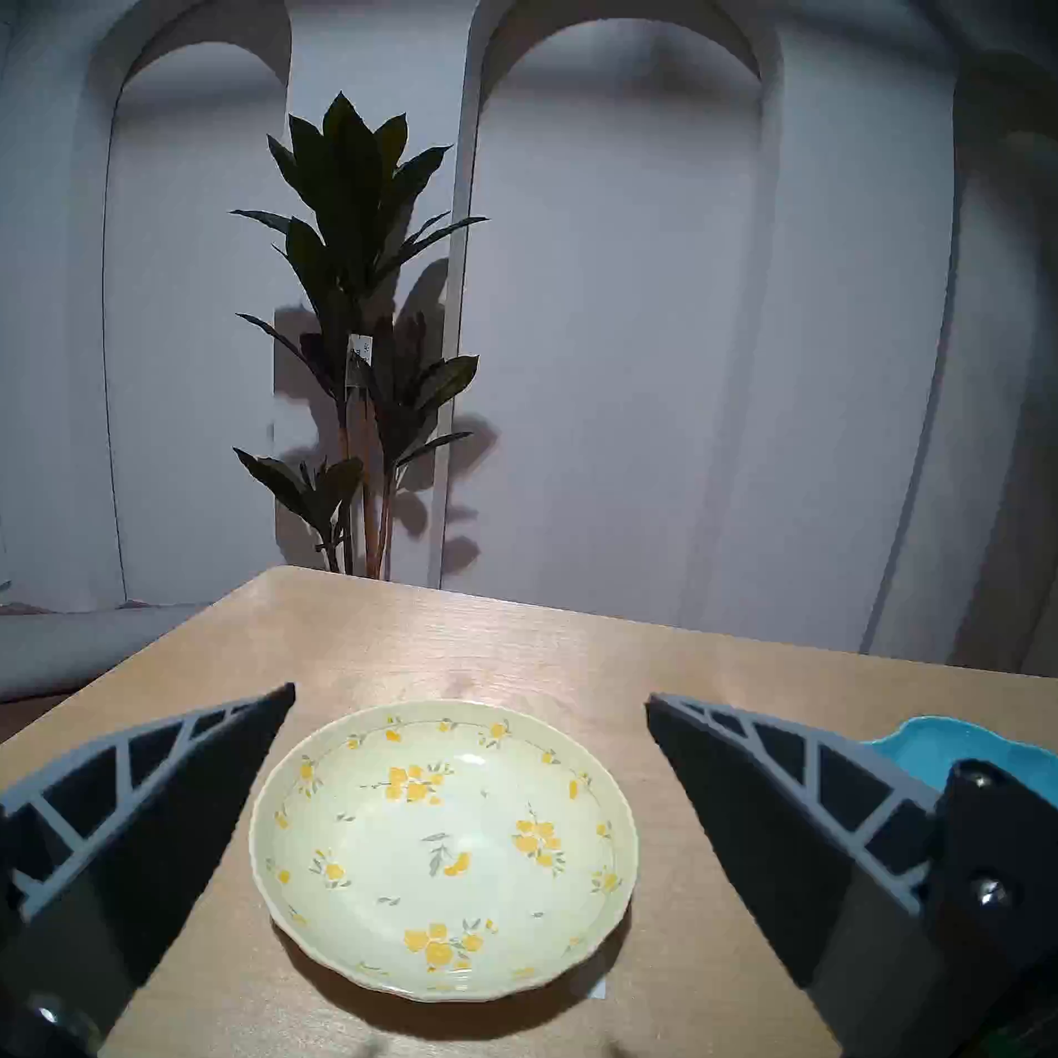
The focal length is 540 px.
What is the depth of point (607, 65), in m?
1.302
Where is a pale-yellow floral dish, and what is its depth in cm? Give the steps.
Location: (447, 850)
Edges: (250, 850), (637, 850)
Span in pixels = 637 - 250 = 387 px
Physical span ≈ 17.2 cm
Distance from the camera = focal length · physical span / span in pixels = 540 · 17.2 / 387 = 24.0 cm
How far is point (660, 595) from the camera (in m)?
1.725
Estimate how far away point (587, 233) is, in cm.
145.4
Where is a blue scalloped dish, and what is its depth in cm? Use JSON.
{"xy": [927, 743], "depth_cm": 30.9}
